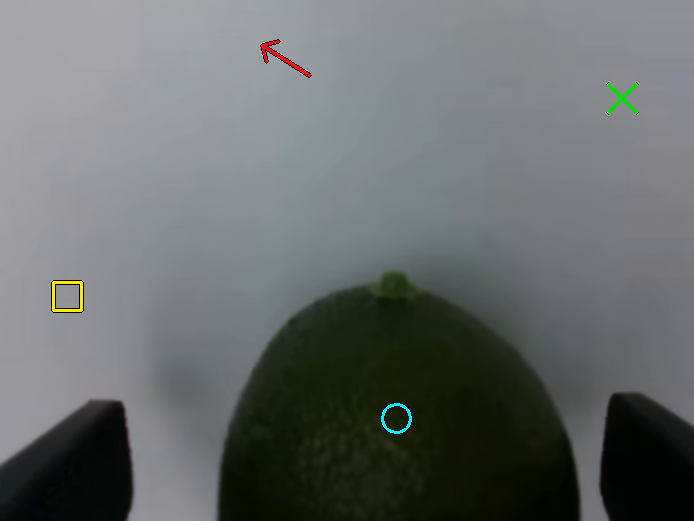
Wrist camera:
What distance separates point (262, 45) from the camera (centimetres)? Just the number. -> 12.3
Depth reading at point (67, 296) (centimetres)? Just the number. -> 14.2
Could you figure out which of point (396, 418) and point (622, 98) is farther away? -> point (622, 98)
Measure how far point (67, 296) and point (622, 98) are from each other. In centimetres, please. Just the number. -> 11.9
